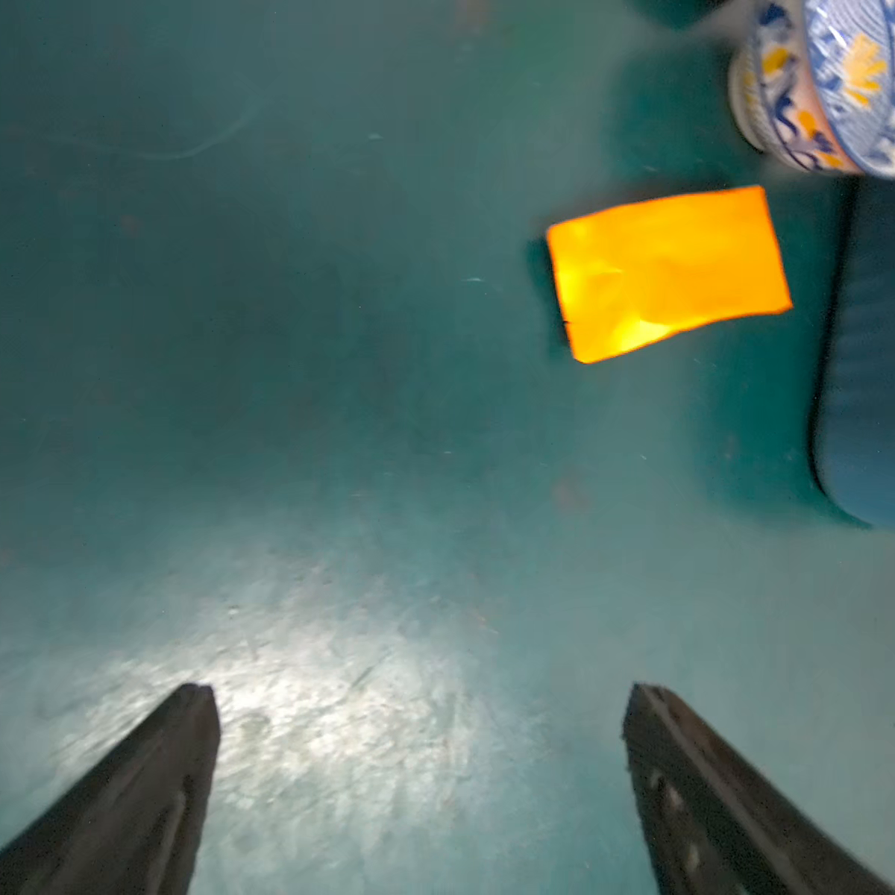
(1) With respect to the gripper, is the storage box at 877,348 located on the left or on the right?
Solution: right
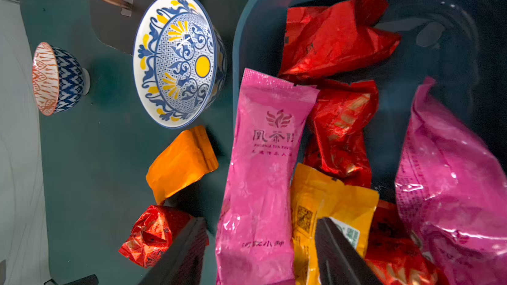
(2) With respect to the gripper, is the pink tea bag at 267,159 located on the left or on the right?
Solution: right
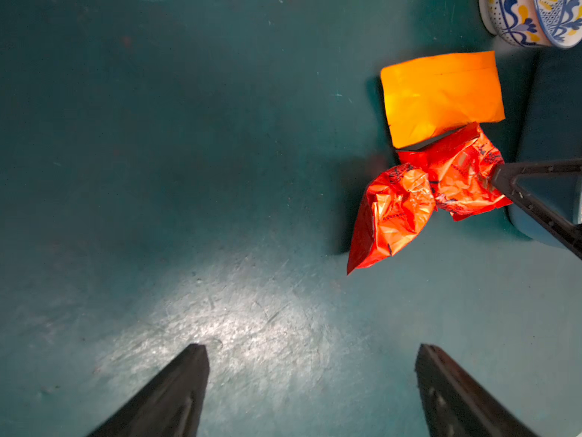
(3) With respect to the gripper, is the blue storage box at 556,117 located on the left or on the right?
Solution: right
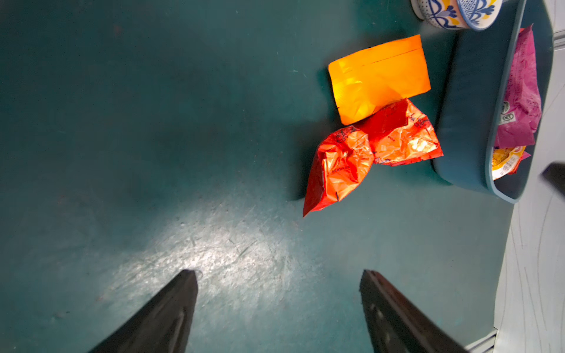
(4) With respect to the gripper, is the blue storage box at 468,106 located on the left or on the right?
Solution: right
